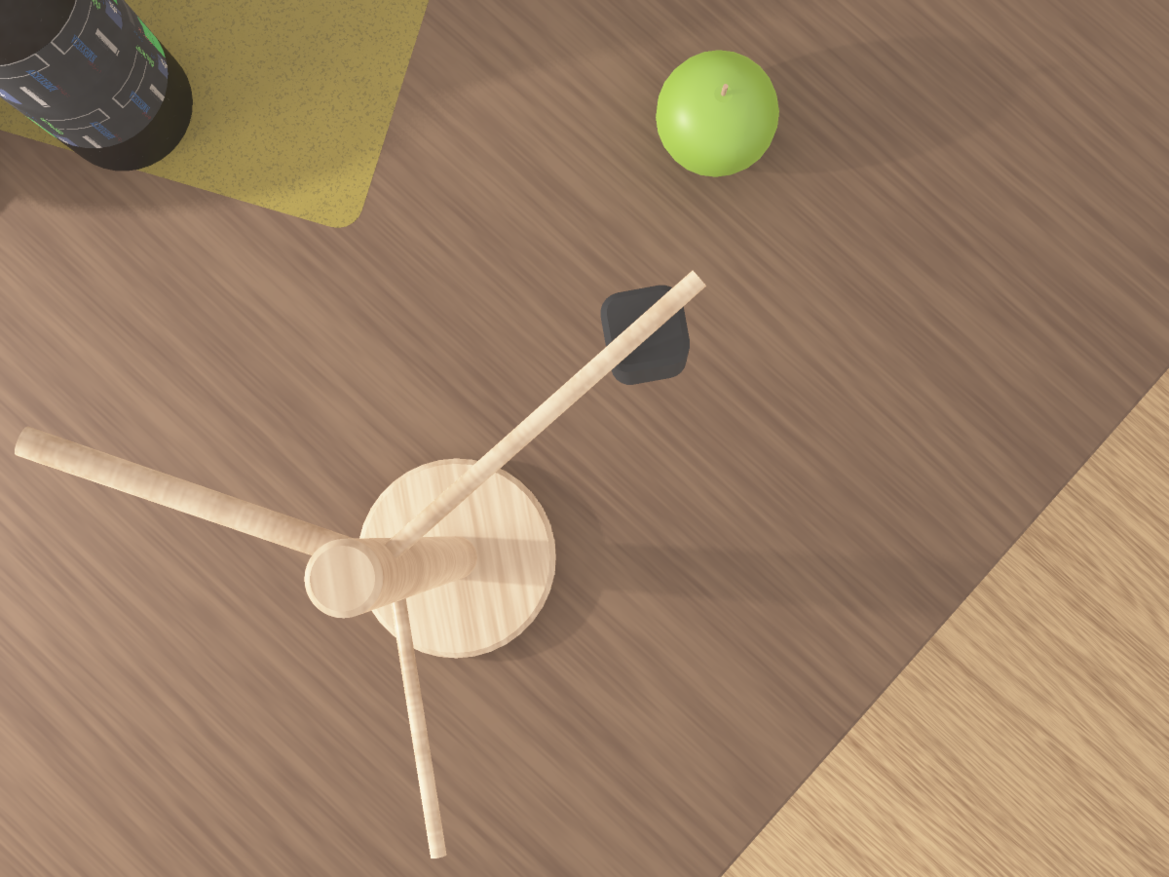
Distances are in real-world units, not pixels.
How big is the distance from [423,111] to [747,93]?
0.184m

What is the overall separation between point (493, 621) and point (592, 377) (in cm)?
30.0

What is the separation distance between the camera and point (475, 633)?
63.1cm

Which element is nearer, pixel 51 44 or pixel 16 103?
pixel 51 44

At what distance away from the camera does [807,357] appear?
2.151ft

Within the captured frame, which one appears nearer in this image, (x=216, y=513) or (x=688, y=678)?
(x=216, y=513)

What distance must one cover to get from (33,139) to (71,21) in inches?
6.69

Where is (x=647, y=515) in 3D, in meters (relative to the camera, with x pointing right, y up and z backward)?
(0.034, -0.042, -0.649)

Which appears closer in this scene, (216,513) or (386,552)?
(386,552)

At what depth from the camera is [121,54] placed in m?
0.570

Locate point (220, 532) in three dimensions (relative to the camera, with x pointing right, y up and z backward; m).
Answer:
(-0.198, -0.051, -0.650)

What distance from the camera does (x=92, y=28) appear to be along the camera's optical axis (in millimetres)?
538

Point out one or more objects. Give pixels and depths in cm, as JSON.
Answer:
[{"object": "plug", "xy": [657, 348], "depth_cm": 36.4}]

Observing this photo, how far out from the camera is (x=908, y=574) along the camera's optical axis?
646 mm

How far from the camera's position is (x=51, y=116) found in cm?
57.8

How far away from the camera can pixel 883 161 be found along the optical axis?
0.664 metres

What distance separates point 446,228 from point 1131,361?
38.4 cm

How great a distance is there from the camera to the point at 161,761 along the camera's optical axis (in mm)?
640
